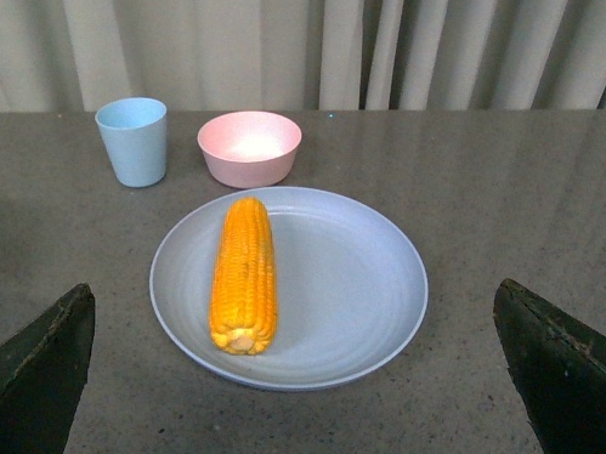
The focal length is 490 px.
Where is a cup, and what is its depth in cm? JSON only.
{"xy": [137, 145], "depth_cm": 50.5}
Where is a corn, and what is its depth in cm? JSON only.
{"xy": [243, 302], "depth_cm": 34.2}
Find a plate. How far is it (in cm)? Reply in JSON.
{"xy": [351, 272], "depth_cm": 42.1}
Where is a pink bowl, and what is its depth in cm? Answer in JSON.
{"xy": [248, 147], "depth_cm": 59.8}
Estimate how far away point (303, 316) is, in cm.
38.2
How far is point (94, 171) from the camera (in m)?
0.574
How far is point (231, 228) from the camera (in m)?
0.412
